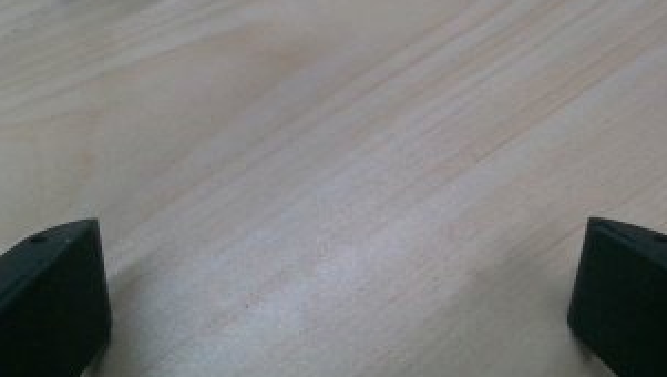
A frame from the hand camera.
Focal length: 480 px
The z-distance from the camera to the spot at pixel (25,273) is 2.5 inches.
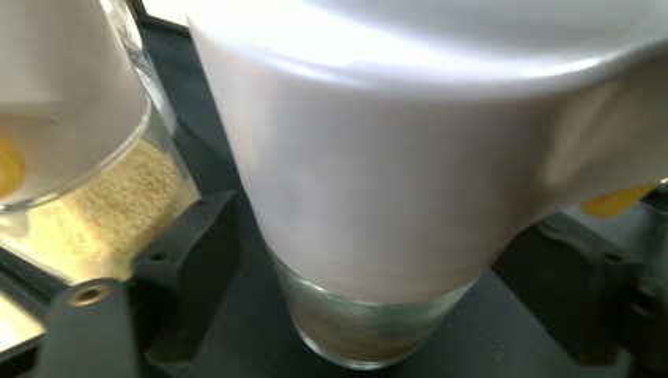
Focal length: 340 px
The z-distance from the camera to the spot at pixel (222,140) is 8.7 inches.
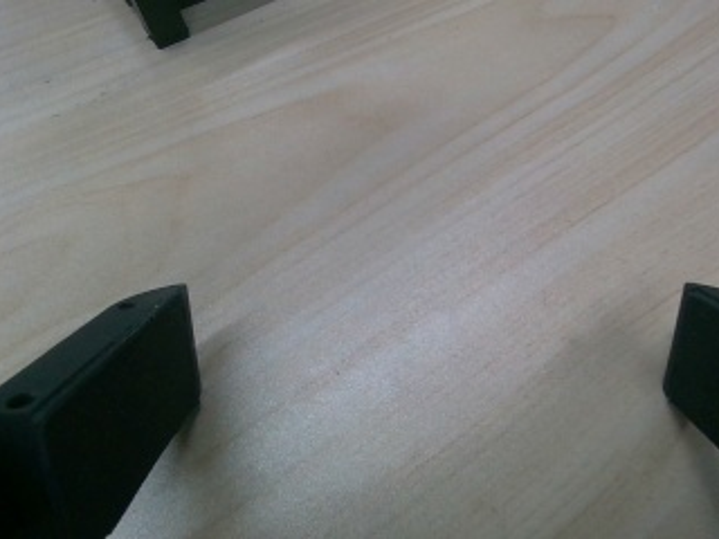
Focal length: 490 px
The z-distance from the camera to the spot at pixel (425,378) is 4.3 inches.
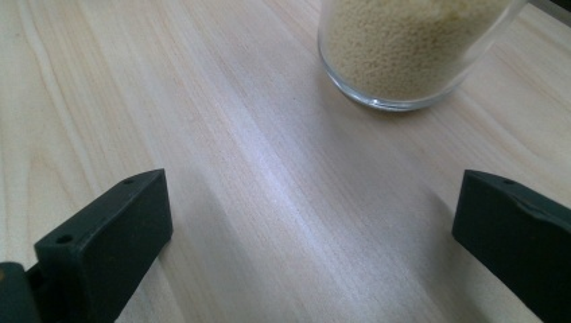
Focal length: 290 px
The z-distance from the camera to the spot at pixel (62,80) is 7.1 inches.
